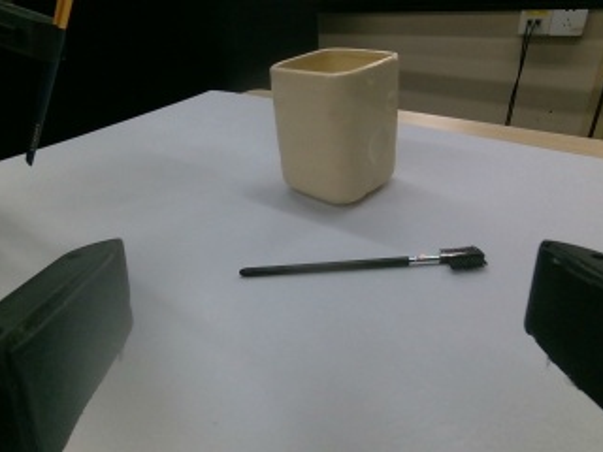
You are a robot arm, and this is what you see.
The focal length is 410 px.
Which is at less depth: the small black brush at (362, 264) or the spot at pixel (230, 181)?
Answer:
the small black brush at (362, 264)
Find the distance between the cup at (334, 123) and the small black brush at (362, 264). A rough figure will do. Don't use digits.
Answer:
ten centimetres
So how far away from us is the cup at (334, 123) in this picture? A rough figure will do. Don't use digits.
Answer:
thirty centimetres
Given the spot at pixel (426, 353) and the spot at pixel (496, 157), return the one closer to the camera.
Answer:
the spot at pixel (426, 353)
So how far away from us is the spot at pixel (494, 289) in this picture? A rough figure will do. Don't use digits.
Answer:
twenty-five centimetres
